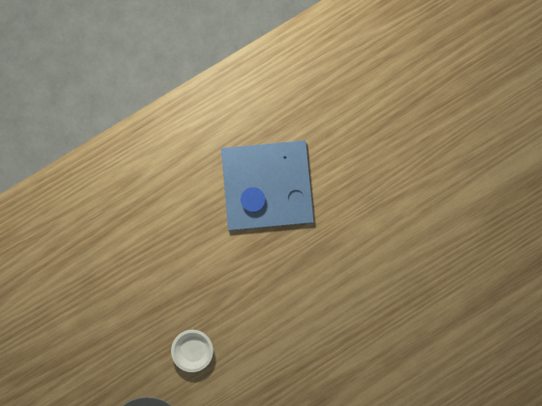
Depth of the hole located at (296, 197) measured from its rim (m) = 0.004 m
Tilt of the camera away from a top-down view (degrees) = 4°
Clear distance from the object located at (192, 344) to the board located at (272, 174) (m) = 0.147 m
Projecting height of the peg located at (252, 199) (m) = 0.010 m
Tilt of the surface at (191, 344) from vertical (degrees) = 90°
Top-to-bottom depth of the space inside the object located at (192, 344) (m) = 0.011 m
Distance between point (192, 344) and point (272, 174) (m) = 0.269 m
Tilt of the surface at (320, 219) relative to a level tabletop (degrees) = 0°
